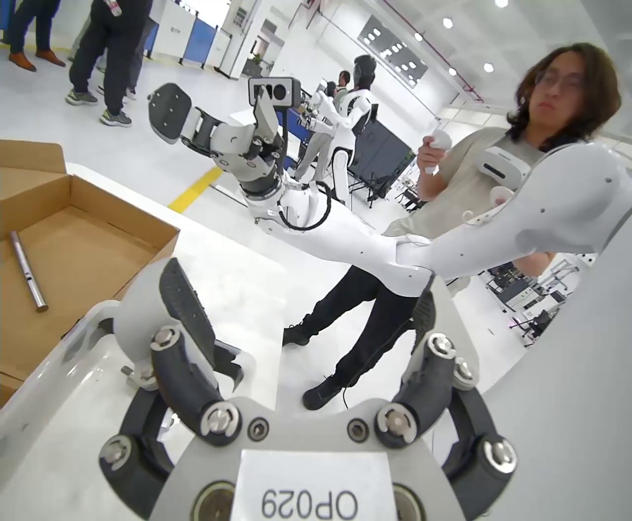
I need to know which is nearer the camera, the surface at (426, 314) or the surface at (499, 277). The surface at (426, 314)
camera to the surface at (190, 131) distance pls 0.26 metres
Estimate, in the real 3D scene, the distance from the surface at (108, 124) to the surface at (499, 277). 6.48 metres
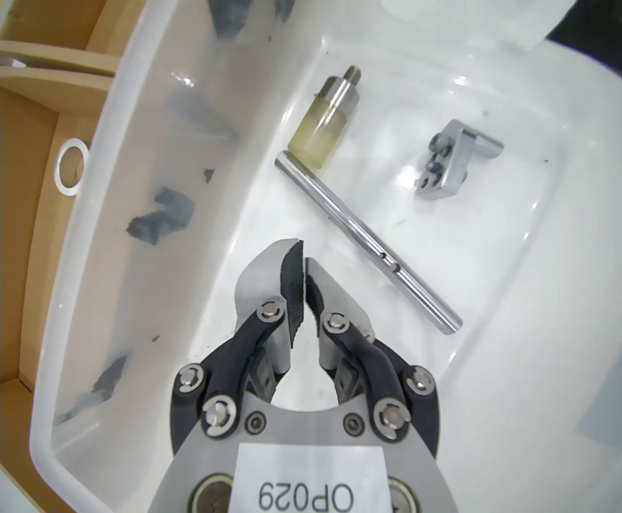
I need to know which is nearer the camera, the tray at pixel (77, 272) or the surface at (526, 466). The tray at pixel (77, 272)
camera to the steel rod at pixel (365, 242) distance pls 0.14 metres
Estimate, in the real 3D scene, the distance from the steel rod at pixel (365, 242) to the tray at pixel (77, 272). 0.14 metres
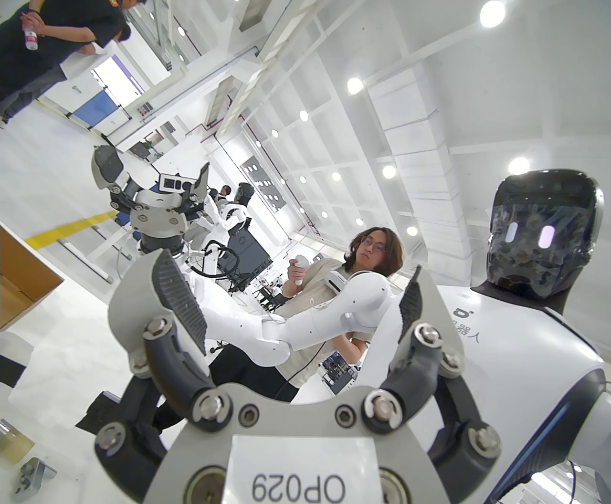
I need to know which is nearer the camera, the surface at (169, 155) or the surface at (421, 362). The surface at (421, 362)
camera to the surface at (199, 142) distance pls 6.36 metres
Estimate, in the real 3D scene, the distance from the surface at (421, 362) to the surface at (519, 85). 4.12 metres
